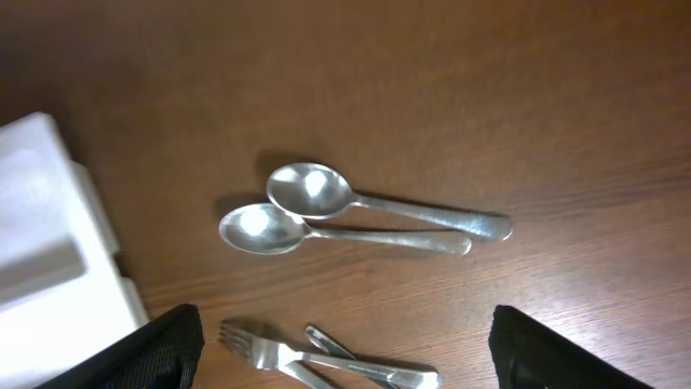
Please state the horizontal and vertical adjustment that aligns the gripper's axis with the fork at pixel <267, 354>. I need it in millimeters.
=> About 65 mm left and 177 mm down.
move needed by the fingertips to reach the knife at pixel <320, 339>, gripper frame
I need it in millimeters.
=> Estimate: 20 mm left, 163 mm down and 144 mm forward.
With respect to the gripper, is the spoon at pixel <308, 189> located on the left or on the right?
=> Should be left.
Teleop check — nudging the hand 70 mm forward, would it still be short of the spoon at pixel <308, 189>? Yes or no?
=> Yes
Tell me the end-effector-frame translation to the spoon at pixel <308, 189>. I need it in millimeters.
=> In the gripper frame, the offset from the fingertips to the spoon at pixel <308, 189> is 28 mm left, 40 mm down and 178 mm forward.
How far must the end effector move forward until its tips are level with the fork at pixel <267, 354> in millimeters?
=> 141 mm forward.
